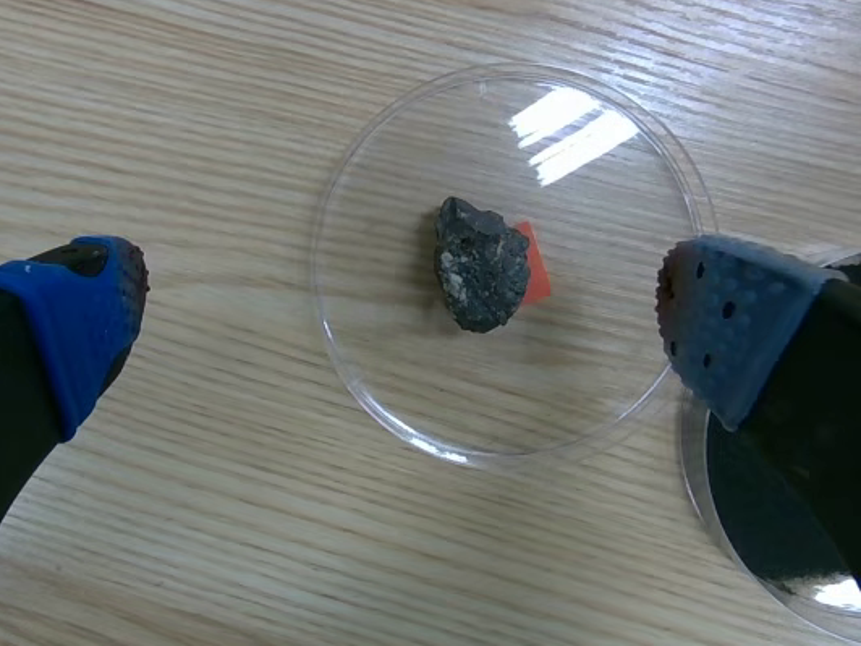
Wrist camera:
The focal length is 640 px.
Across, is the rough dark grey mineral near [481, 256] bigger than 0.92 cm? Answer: Yes
